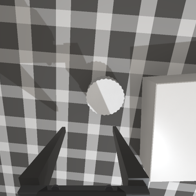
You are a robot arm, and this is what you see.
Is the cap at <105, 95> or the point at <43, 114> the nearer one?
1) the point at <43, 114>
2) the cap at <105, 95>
2
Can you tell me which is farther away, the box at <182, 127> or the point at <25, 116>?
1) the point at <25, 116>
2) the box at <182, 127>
1
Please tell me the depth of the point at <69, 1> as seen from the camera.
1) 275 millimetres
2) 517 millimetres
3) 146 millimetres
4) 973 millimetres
3
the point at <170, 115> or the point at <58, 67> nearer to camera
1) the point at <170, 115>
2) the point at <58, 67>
1
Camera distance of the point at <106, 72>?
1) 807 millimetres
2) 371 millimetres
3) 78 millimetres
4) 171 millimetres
4
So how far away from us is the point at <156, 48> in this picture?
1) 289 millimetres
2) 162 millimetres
2
